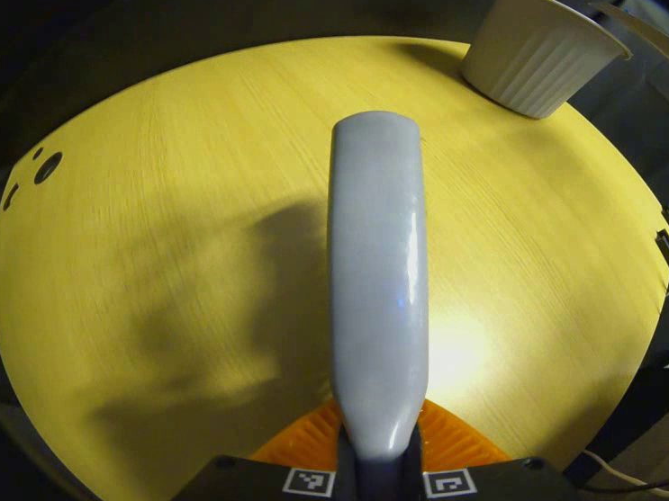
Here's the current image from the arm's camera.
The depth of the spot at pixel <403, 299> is 9.5 cm.
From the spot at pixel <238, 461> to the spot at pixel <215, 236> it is 14.8 cm.
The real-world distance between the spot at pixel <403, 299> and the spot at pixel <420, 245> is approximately 2.4 cm.
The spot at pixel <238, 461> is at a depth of 6.5 cm.
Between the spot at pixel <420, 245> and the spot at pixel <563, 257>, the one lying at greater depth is the spot at pixel <563, 257>.
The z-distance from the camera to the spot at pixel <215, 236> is 17.7 cm.
